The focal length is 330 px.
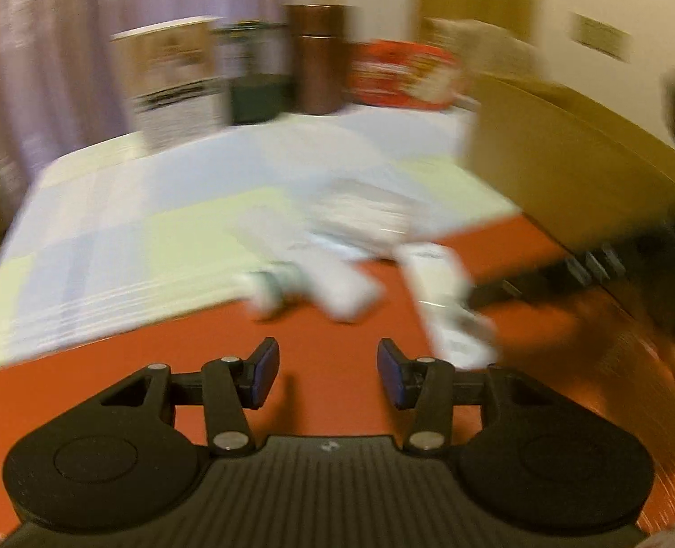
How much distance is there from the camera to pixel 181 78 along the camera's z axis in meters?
0.362

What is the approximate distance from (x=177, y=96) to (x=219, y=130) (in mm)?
90

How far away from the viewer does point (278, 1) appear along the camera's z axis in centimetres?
98.2

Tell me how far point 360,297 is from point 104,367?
0.187 m

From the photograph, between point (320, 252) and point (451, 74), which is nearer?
point (320, 252)

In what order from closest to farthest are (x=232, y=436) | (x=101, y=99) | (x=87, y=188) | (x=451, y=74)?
(x=232, y=436)
(x=87, y=188)
(x=451, y=74)
(x=101, y=99)

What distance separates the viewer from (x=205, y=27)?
0.332 meters

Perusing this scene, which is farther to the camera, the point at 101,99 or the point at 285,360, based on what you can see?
the point at 101,99

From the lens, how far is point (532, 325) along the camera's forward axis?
22.2cm

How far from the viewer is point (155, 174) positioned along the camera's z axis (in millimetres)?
363

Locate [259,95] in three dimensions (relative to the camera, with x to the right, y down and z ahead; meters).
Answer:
(-0.117, -0.271, 0.446)

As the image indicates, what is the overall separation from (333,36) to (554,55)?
751 millimetres

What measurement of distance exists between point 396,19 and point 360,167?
50.7 centimetres

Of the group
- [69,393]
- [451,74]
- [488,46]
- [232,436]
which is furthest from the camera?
[488,46]

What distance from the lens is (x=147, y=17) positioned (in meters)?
0.816

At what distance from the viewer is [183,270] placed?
25.0cm

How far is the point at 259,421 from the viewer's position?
0.171 meters

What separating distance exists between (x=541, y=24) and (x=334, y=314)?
3.553ft

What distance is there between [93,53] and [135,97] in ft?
3.147

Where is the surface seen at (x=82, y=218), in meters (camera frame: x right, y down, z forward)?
(-0.290, -0.061, 0.295)

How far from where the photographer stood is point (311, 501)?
0.151 feet

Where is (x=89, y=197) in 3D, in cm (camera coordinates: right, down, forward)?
(-30.9, -9.3, 32.5)

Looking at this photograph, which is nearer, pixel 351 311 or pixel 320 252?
pixel 351 311
